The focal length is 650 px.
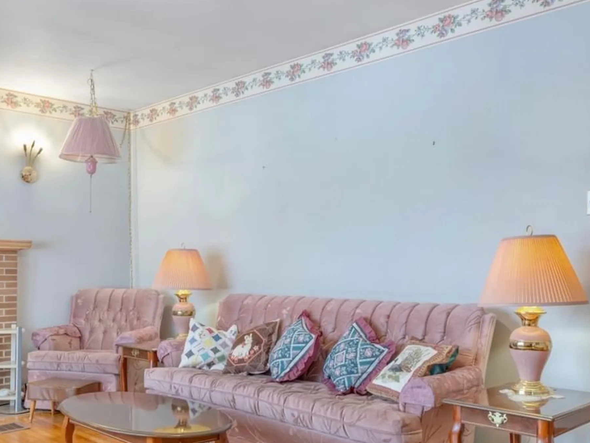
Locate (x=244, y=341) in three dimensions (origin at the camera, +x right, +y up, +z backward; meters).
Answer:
(-0.30, -0.73, -3.88)

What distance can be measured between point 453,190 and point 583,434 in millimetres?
1419

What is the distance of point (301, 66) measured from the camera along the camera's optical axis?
457cm

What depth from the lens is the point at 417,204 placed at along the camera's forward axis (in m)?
3.80

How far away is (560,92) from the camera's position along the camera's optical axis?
130 inches

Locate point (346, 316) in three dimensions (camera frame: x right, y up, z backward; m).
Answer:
(0.30, -0.56, -3.79)

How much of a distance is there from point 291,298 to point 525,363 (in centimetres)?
179

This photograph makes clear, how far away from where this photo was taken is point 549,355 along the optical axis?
3185 mm

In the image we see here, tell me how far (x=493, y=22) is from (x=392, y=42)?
2.16 feet

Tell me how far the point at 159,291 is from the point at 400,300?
7.65 ft

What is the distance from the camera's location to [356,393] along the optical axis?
3218 mm

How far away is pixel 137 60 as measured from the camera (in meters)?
4.59

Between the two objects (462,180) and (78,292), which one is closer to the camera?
(462,180)

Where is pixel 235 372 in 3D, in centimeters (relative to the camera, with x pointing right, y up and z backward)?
(-35, -89, -378)

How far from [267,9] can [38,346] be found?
10.3 feet

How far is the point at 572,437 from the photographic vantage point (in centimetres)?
314

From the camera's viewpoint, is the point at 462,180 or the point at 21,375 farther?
the point at 21,375

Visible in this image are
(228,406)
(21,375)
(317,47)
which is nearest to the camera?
(228,406)

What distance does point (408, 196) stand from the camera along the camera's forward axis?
386 cm

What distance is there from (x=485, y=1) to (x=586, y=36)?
606 mm

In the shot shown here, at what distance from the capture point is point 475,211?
355 cm

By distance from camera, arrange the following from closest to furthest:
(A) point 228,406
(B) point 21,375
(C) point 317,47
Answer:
(A) point 228,406 < (C) point 317,47 < (B) point 21,375

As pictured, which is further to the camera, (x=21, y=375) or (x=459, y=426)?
(x=21, y=375)
